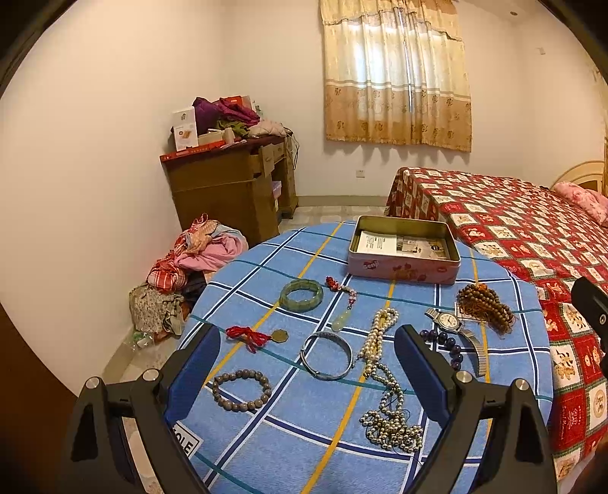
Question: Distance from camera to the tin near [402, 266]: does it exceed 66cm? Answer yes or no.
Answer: no

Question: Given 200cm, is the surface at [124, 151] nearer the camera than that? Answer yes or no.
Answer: yes

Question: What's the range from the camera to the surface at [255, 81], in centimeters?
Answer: Roughly 175cm.

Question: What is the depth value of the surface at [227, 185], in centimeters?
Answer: Looks like 121cm.

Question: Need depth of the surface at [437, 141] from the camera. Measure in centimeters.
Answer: I'd estimate 177cm.

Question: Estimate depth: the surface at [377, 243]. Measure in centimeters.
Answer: The depth is 48cm.

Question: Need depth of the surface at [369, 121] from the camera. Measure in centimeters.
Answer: Its depth is about 181cm.

